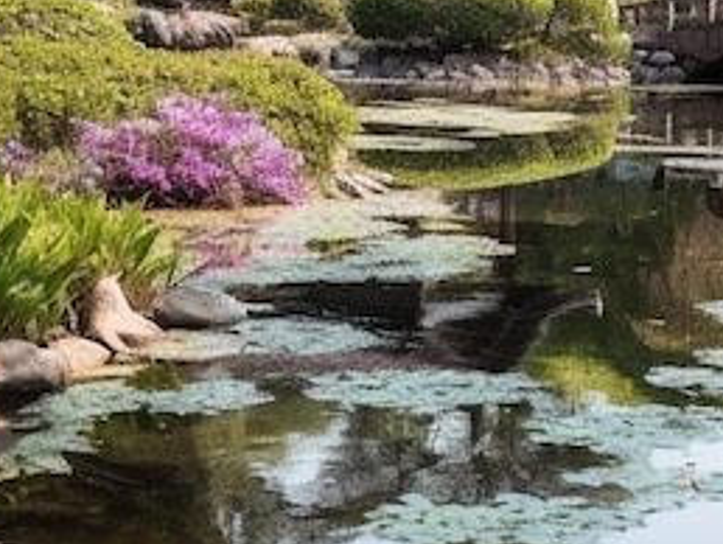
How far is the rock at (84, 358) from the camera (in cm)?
714.5
